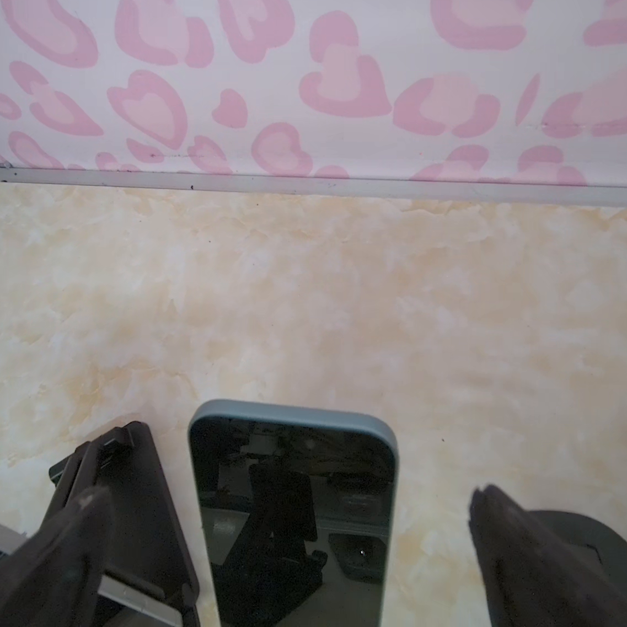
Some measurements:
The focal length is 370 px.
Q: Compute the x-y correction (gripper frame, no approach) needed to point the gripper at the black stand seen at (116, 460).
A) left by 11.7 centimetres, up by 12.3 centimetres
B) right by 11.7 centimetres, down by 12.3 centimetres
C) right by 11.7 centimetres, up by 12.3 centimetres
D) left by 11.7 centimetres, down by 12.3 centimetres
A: D
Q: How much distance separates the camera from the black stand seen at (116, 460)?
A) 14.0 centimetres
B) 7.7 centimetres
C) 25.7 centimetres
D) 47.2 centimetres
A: C
